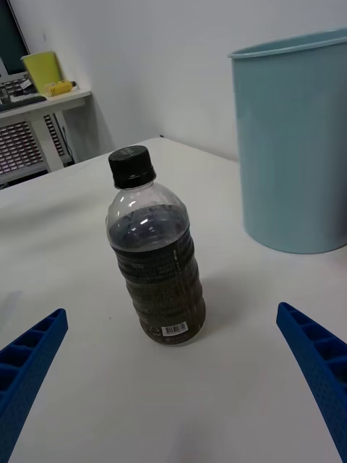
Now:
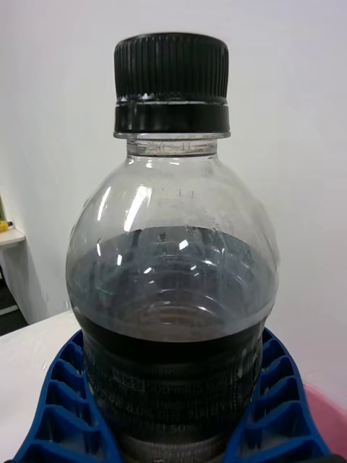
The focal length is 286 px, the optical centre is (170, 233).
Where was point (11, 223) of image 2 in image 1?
[75, 83]
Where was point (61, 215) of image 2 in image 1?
[135, 18]
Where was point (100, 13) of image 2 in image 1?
out of view
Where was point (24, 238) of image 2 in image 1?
[90, 93]
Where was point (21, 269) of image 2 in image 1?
[90, 136]
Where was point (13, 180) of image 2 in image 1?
[69, 17]
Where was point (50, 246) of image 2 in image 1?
[123, 77]
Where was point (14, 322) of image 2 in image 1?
hidden
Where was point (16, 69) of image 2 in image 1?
out of view
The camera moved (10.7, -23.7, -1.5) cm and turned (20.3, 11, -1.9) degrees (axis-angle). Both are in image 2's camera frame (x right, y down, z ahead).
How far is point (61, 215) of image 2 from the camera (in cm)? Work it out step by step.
Match in image 1: (135, 18)
Lens distortion: too large to triangulate
Estimated depth ≈ 90.7 cm
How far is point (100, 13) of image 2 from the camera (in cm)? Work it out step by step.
Match in image 1: out of view, so can't triangulate
Estimated depth ≈ 48.6 cm
